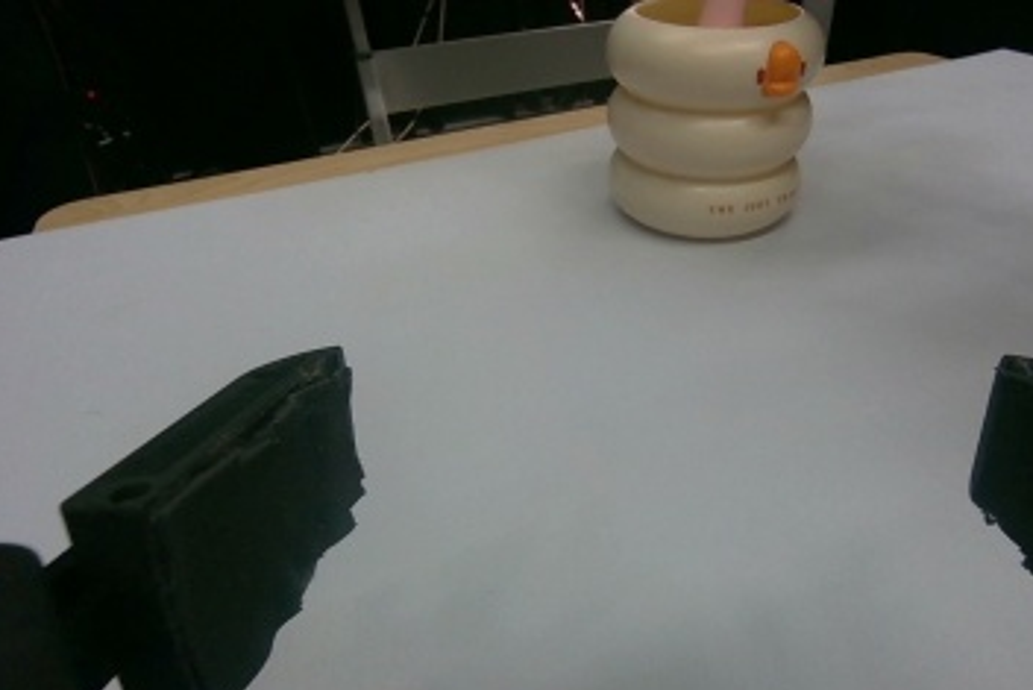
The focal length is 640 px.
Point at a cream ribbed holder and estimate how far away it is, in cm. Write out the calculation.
Location: (711, 107)
Endpoints: (608, 118), (811, 118)
Span in pixels = 811 − 608 = 203 px
Real span ≈ 9.7 cm
Distance from the camera = focal length × real span / span in pixels = 640 × 9.7 / 203 = 30.6 cm
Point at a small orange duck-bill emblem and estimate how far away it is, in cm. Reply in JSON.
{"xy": [779, 80], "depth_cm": 27.3}
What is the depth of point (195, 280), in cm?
30.6
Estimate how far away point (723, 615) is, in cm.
17.1
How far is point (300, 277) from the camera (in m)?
0.306
